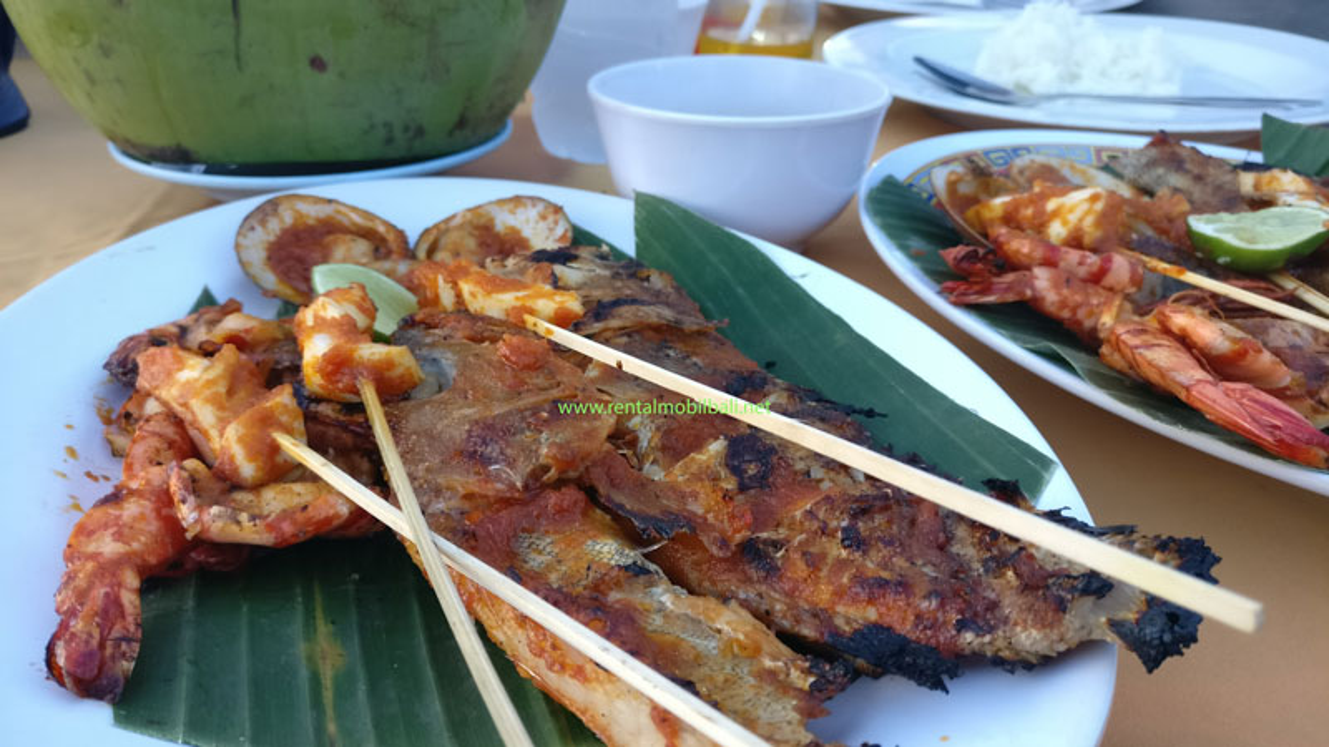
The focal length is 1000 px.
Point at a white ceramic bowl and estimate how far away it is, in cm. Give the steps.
Position in the image: (740, 138)
Edges: (597, 118), (869, 151)
Span in pixels = √((869 − 597)² + (151 − 118)²) = 274 px
Actual span ≈ 9.7 cm
Depth = focal length × actual span ÷ span in pixels = 1000 × 9.7 ÷ 274 = 35.4 cm
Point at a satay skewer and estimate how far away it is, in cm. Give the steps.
Position in the image: (944, 490)
Edges: (525, 321), (1258, 620)
Span in pixels = √((1258 − 525)² + (620 − 321)²) = 792 px
Actual span ≈ 13.1 cm
Depth = focal length × actual span ÷ span in pixels = 1000 × 13.1 ÷ 792 = 16.5 cm
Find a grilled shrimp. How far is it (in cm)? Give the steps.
Position in the image: (123, 565)
Edges: (77, 694), (176, 419)
Span in pixels = √((176 − 77)² + (694 − 419)²) = 292 px
Actual span ≈ 6.0 cm
Depth = focal length × actual span ÷ span in pixels = 1000 × 6.0 ÷ 292 = 20.5 cm
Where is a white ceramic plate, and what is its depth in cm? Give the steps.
Position in the image: (303, 180)
Edges: (120, 163), (505, 140)
Span in pixels = √((505 − 120)² + (163 − 140)²) = 386 px
Actual span ≈ 13.9 cm
Depth = focal length × actual span ÷ span in pixels = 1000 × 13.9 ÷ 386 = 36.0 cm
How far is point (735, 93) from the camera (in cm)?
40.8
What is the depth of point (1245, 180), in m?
0.36
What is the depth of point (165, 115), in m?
0.34
